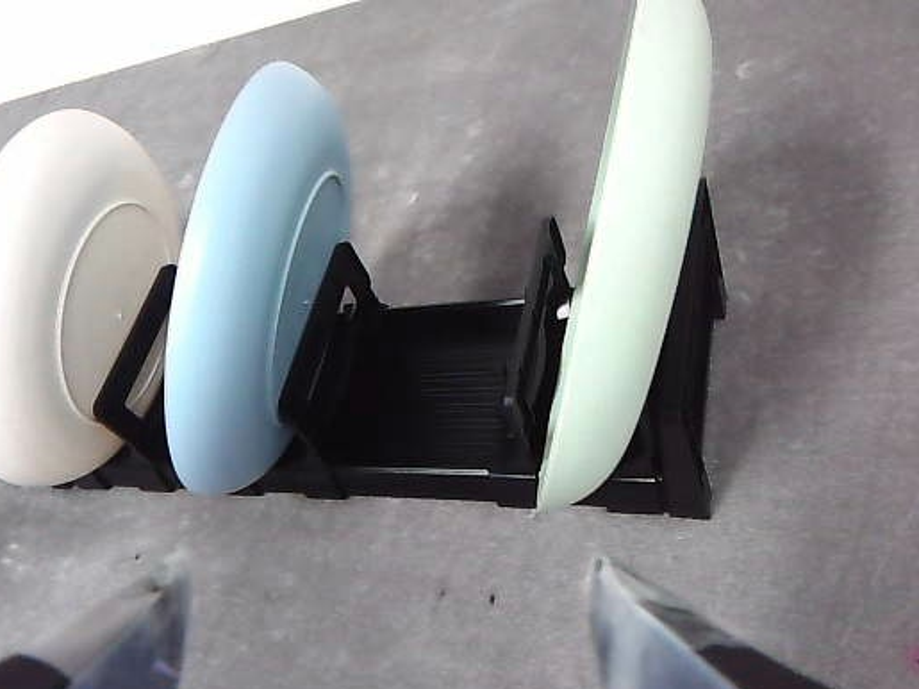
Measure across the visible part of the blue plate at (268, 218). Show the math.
True size ≈ 18.1 cm
Edge pixels: (195, 492), (310, 77)
Size in the image = √((310 − 195)² + (492 − 77)²) = 431 px
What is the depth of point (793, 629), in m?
0.300
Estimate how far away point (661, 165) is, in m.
0.215
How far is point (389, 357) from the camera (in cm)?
45.4
